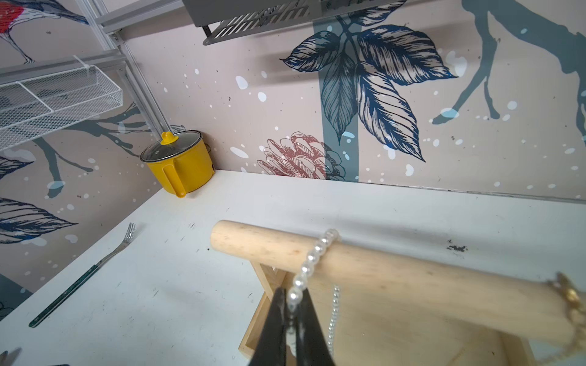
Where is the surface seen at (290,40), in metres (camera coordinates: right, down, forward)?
(-0.001, -0.272, 0.428)

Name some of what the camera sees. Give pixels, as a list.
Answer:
- pearl necklace [312, 256]

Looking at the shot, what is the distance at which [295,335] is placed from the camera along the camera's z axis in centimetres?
8.4

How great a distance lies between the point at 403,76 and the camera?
39.1 centimetres

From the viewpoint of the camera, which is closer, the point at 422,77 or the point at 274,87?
the point at 422,77

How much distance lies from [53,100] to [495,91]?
0.881 metres

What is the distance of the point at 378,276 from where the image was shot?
0.278 feet

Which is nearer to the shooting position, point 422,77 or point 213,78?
point 422,77

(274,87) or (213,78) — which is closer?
(274,87)

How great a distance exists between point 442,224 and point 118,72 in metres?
0.858

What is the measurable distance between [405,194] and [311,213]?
0.687ft

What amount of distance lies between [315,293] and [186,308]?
0.720 ft

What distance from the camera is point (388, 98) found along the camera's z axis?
0.420m

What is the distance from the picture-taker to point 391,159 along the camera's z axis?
48.3 cm

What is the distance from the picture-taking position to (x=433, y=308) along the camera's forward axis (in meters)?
0.079

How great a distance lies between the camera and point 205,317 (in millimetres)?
330

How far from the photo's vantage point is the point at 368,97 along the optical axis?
1.421 feet

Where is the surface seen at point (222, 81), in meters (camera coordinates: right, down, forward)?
(-0.181, -0.241, 0.538)
